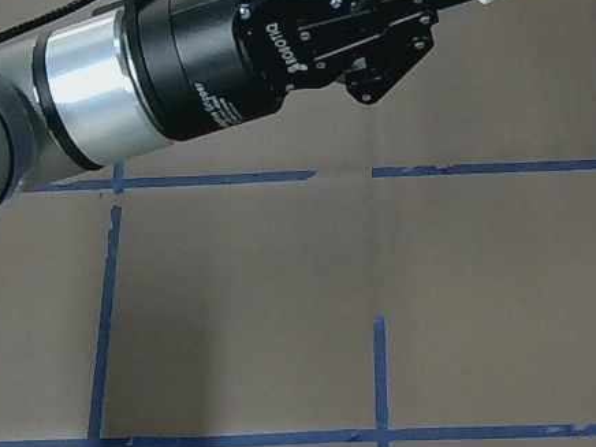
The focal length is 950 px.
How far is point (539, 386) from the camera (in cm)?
79.6
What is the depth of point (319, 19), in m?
0.459
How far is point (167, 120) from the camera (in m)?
0.480
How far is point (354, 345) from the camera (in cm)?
81.9
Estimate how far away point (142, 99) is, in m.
0.467
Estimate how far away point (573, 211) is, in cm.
86.2
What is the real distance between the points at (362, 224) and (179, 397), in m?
0.218
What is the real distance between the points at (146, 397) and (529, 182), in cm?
38.6
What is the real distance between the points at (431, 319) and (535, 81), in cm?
25.5
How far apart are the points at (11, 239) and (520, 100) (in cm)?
49.0
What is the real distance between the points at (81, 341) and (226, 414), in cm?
14.6
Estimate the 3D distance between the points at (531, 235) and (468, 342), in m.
0.114
